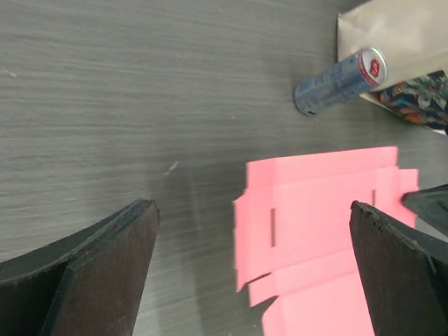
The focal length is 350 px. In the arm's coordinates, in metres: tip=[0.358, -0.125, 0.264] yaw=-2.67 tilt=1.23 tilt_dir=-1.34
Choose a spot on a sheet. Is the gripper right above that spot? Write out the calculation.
Sheet: pixel (325, 215)
Going straight down, the gripper lands at: (116, 238)
Offset right in the picture ≈ 0.149 m
Offset up in the picture ≈ 0.017 m
Picture right, in the arm's axes = (cos(yaw), sin(yaw)) = (cos(-2.67), sin(-2.67)) = (-0.891, -0.454)
Picture up, in the arm's axes = (-sin(yaw), cos(yaw)) = (0.454, -0.891)
Move = offset right * picture right + offset up * picture up = 0.149 * (-0.891, -0.454) + 0.017 * (0.454, -0.891) = (-0.125, -0.083) m
Target = tip + move = (0.358, -0.125) + (-0.125, -0.083) = (0.233, -0.208) m
Distance to move = sqrt((-0.125)^2 + (-0.083)^2) = 0.150 m
Lined up (within 0.02 m)? 0.150 >= 0.02, so no
